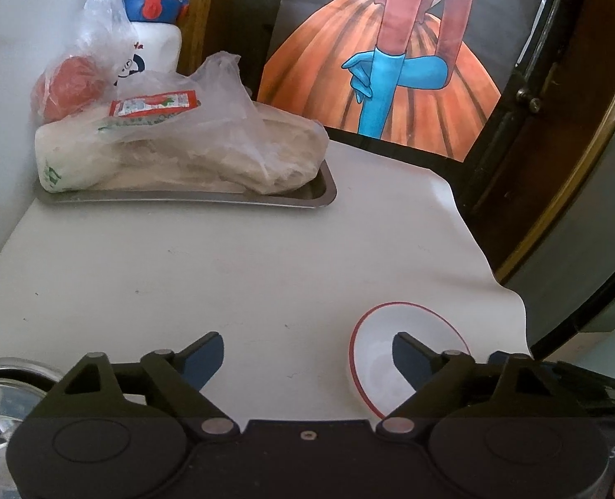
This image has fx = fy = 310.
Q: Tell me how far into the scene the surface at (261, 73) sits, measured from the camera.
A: 0.562 m
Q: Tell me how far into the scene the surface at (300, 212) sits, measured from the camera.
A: 0.284 m
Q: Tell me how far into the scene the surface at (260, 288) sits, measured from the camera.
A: 0.213 m
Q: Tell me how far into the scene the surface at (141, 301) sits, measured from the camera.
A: 0.179 m
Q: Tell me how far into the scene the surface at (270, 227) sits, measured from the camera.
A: 0.260 m
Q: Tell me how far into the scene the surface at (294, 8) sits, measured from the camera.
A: 0.463 m
